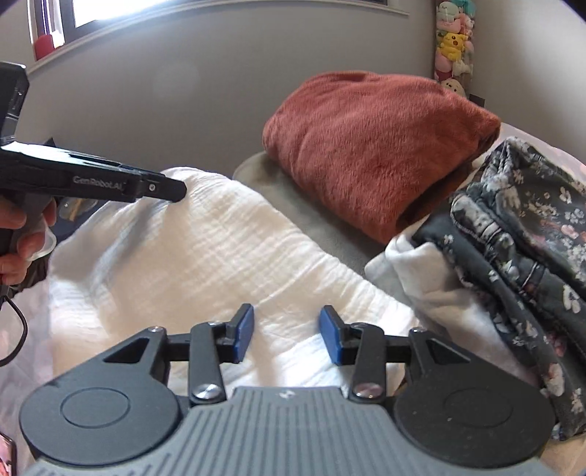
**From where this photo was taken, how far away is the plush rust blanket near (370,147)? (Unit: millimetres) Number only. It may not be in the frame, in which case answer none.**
201

